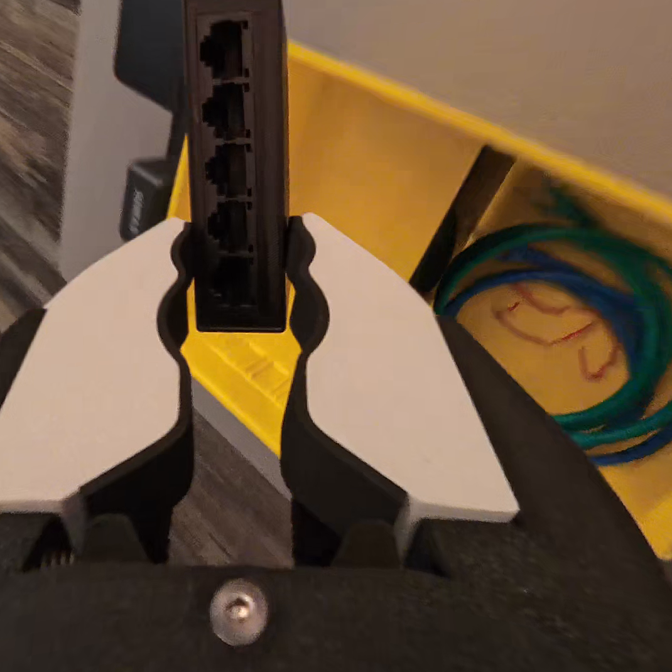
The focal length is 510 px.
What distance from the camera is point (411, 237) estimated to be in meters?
0.332

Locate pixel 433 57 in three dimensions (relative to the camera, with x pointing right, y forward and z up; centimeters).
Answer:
(5.5, 28.4, 16.4)

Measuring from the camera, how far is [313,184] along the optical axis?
35.1cm

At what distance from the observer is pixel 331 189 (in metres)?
0.346

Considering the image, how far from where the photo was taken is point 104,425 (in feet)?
0.230

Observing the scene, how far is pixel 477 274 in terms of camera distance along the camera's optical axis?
319 mm

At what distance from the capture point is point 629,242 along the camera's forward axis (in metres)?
0.254

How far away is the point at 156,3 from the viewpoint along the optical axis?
36.3cm

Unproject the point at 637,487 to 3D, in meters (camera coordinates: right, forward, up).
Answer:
(0.145, 0.301, -0.069)

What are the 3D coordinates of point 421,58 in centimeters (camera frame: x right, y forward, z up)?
(4.9, 28.8, 16.6)

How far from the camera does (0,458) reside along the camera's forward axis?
0.064 meters

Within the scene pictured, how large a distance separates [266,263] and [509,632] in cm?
8.7

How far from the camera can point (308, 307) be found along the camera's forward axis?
10.1 cm
